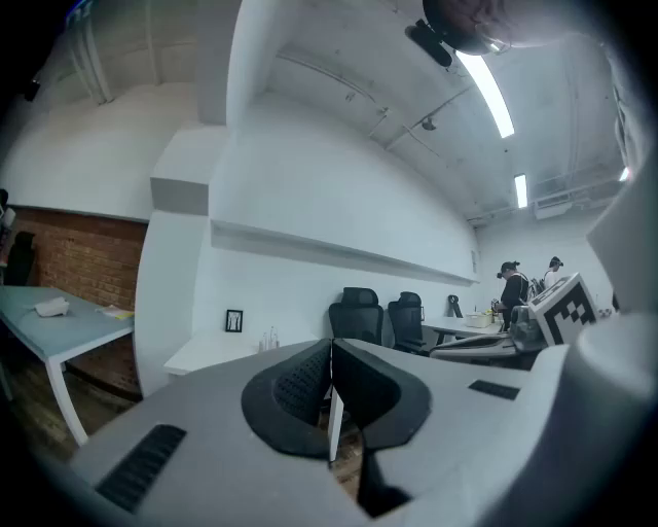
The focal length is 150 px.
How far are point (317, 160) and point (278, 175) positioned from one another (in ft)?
1.441

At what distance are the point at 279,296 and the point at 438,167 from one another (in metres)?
2.961

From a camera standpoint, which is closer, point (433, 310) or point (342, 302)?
point (342, 302)

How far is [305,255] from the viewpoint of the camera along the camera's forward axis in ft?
4.260

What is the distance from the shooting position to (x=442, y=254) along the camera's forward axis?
2.135 metres

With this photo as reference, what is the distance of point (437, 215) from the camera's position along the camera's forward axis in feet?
7.523

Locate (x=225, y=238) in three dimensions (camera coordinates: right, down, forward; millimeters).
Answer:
(-781, -160, 1017)

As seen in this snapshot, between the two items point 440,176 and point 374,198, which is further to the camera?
point 440,176

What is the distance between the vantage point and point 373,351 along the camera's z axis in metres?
0.082

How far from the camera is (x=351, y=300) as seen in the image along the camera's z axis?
1.304 m

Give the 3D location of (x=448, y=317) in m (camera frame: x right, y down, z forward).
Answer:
(1.895, 0.930, 2.058)

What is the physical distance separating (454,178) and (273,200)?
9.971 ft

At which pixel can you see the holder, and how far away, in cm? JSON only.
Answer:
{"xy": [270, 341], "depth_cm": 70.5}

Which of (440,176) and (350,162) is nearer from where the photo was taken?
(350,162)

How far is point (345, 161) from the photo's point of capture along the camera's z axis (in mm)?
1471

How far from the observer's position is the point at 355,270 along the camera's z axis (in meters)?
1.512

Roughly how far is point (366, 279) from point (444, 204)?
2530 mm

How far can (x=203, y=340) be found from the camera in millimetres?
633
